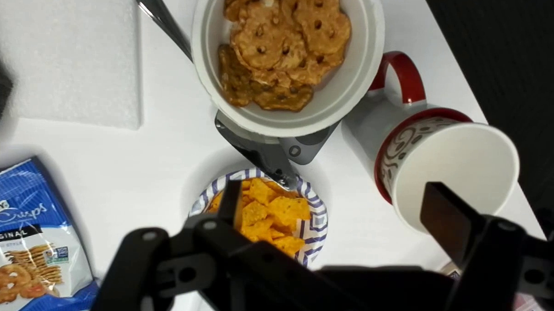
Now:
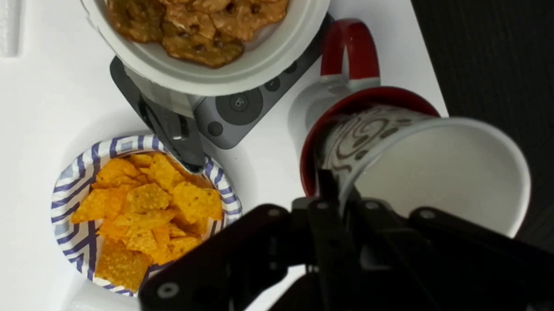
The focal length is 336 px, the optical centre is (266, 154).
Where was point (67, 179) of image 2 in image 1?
[197, 211]
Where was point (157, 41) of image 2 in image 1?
[252, 100]
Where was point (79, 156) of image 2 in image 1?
[203, 192]
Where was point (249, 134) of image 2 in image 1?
[321, 150]
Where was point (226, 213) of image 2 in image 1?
[314, 214]
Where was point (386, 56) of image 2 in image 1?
[423, 69]
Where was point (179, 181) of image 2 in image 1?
[273, 196]
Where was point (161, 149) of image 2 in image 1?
[263, 176]
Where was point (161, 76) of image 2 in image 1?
[264, 128]
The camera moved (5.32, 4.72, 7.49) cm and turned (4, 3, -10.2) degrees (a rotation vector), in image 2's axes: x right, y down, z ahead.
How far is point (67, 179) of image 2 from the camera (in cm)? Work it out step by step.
Same point in image 1: (197, 211)
Lens distortion: small
Without the rotation = (197, 211) rotated by (-4, -3, 10.2) degrees = (166, 221)
Parallax in x = 166 - 67 = 99 px
Pixels from centre = 166 - 266 = -100 px
Depth = (focal length × move right - pixels from centre × move ahead) / parallax = (336 × 5.32 - (-100) × 7.49) / 99 = (1787.52 - (-749)) / 99 = 2536.52 / 99 = 25.6 cm
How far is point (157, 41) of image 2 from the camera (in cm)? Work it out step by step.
Same point in image 1: (252, 100)
Lens distortion: small
Without the rotation = (252, 100) rotated by (-4, -3, 10.2) degrees = (242, 120)
Parallax in x = 242 - 157 = 85 px
Pixels from centre = 242 - 266 = -24 px
Depth = (focal length × move right - pixels from centre × move ahead) / parallax = (336 × 5.32 - (-24) × 7.49) / 85 = (1787.52 - (-179.76)) / 85 = 1967.28 / 85 = 23.1 cm
